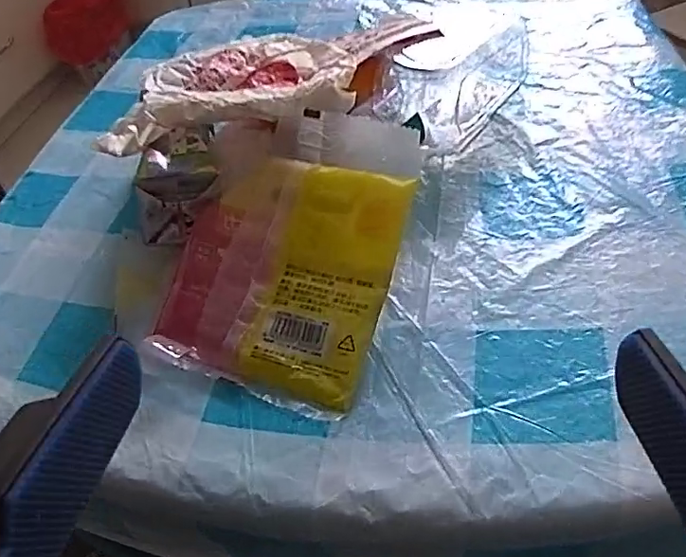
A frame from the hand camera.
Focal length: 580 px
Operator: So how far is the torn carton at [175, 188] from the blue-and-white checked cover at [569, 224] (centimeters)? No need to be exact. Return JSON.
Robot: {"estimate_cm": 19}
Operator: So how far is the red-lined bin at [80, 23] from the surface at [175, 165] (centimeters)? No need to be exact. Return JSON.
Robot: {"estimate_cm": 134}
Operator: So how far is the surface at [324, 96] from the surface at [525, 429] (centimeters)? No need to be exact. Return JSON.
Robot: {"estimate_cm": 18}
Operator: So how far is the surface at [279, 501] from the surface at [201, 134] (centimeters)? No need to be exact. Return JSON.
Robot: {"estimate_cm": 18}
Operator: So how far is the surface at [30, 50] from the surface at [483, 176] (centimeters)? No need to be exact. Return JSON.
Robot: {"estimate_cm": 146}
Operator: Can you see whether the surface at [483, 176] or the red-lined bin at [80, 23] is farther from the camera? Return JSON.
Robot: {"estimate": "red-lined bin at [80, 23]"}
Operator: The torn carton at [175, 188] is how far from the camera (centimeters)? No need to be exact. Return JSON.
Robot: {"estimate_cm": 28}
